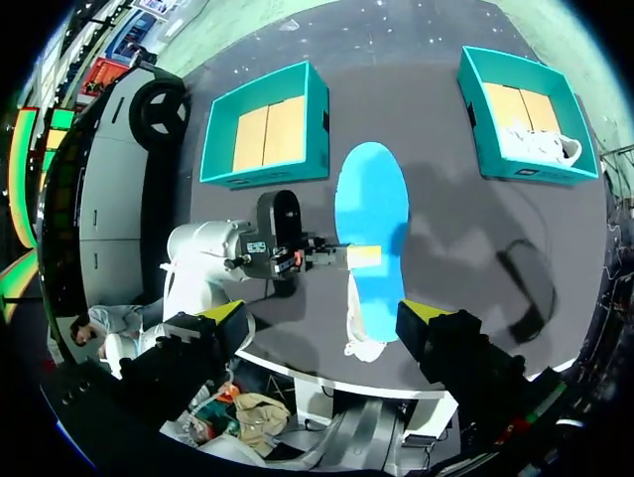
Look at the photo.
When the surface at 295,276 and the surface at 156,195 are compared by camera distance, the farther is the surface at 156,195.
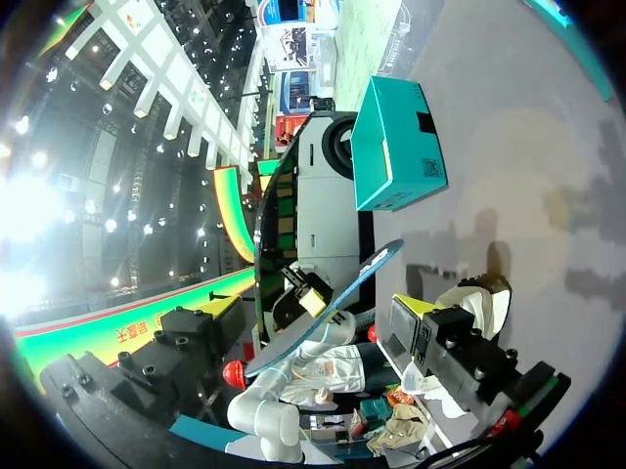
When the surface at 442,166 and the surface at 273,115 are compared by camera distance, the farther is the surface at 273,115.
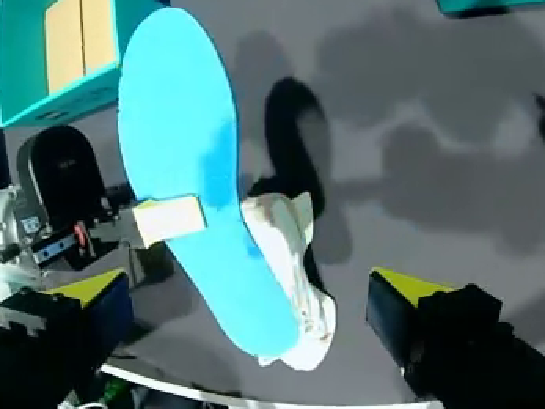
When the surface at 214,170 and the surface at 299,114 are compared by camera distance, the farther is the surface at 299,114.
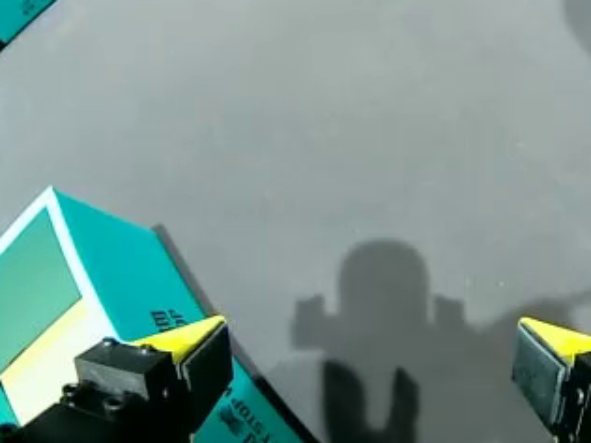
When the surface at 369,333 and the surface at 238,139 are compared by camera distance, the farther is the surface at 238,139.
